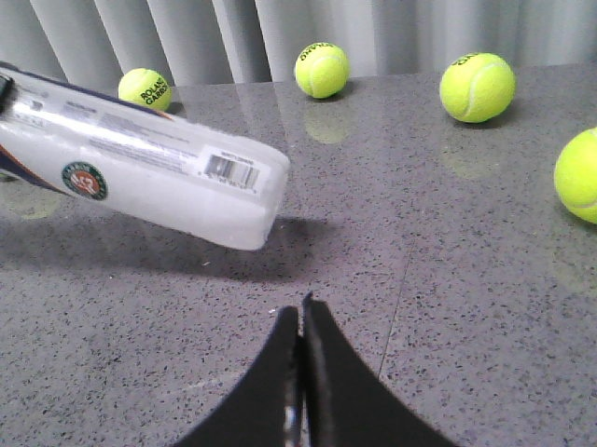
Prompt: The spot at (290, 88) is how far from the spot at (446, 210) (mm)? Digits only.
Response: 359

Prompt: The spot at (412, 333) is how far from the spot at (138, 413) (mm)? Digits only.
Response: 163

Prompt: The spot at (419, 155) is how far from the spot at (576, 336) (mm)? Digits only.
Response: 221

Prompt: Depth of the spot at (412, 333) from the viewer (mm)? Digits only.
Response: 271

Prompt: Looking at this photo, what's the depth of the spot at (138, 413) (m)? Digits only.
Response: 0.26

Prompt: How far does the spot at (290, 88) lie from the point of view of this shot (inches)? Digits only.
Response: 25

